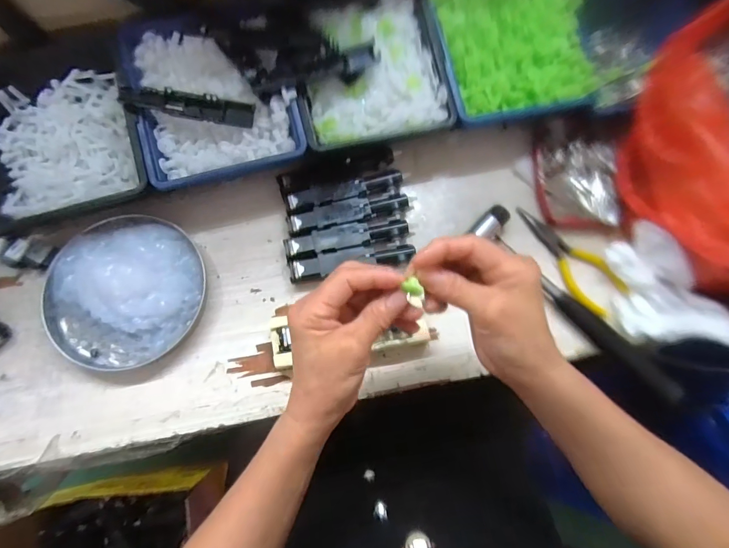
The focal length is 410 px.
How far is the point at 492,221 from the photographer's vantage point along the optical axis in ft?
1.33

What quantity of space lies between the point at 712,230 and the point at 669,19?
27.2 cm

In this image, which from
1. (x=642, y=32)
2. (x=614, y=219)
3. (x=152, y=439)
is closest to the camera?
(x=152, y=439)

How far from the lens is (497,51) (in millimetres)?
422

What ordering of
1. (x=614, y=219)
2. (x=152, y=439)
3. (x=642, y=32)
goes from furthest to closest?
(x=642, y=32) > (x=614, y=219) > (x=152, y=439)

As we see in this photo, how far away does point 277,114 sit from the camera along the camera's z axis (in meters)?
0.39

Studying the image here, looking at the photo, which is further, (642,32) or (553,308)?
(642,32)

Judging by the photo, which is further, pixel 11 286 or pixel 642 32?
pixel 642 32

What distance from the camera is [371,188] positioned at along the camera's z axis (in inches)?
16.37

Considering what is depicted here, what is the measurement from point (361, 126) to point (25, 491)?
18.77 inches

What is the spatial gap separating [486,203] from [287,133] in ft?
0.70

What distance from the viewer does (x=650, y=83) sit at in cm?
39.7

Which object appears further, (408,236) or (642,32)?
(642,32)

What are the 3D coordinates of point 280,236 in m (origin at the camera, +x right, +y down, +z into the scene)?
(-0.085, -0.038, 0.411)

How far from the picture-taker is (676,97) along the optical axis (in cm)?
37.6

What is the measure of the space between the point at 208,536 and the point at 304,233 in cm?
25.4

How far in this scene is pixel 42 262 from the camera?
38.6 cm

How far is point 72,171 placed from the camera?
0.39m

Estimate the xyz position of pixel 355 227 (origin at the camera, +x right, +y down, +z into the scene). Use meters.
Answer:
(-0.009, -0.045, 0.401)

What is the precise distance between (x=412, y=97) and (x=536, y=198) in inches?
6.41

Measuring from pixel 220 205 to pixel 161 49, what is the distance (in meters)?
0.15

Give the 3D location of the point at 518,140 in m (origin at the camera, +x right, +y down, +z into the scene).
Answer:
(0.167, -0.145, 0.461)

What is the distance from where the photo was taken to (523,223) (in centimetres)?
42.9
